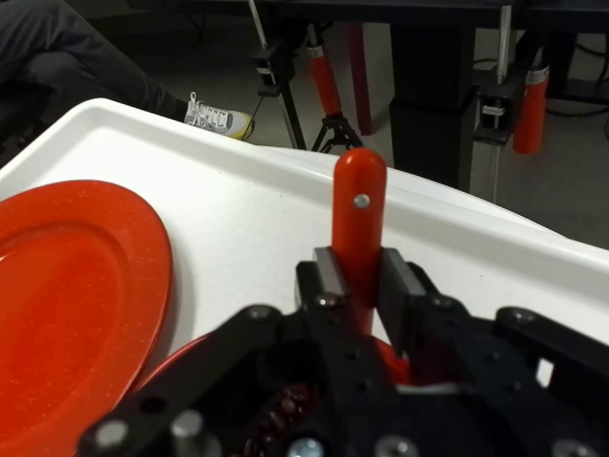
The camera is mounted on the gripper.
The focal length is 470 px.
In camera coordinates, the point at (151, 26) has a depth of 85.4in.
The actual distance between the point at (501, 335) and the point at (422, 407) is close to 1.5in.
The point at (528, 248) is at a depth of 10.3in.
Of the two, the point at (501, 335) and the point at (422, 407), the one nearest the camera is the point at (422, 407).
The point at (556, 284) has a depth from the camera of 10.5in.
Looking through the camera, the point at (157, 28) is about 85.7in away.
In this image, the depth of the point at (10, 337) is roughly 12.3in.
